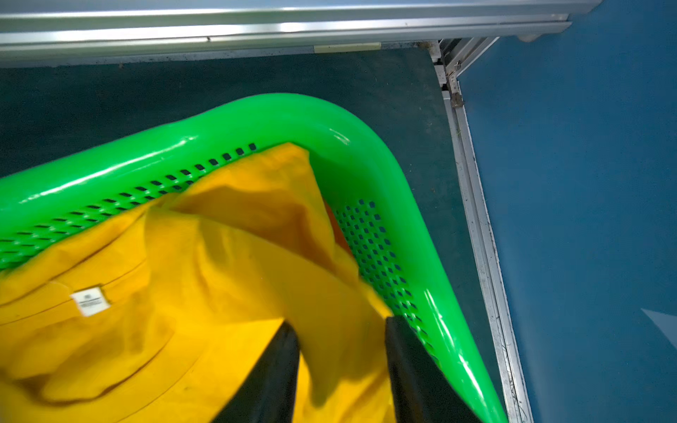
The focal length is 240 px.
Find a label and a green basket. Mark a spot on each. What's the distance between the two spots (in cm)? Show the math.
Label: at (90, 300), depth ~ 15.2 cm
Green basket: at (67, 194), depth ~ 12.0 cm
Difference in the image plane ~ 6.6 cm
Depth difference = 15.2 - 12.0 = 3.2 cm
Straight-line distance = sqrt(difference in the image plane**2 + depth difference**2) = sqrt(6.6**2 + 3.2**2) = 7.3 cm
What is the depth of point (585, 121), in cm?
19.5
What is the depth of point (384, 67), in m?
0.256
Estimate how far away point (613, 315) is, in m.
0.195
